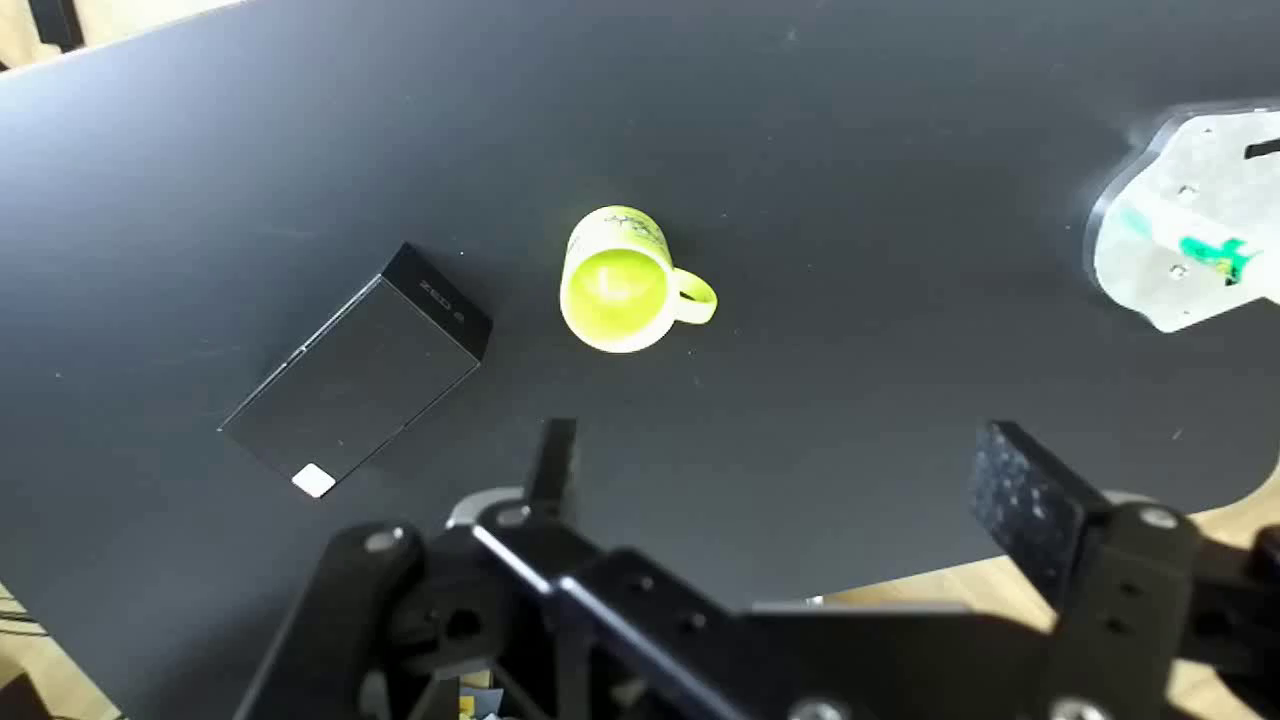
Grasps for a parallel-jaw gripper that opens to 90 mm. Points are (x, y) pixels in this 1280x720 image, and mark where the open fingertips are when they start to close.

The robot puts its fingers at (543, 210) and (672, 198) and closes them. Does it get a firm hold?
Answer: No

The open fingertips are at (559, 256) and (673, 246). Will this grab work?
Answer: Yes

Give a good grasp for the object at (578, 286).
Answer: [[559, 267], [673, 253]]

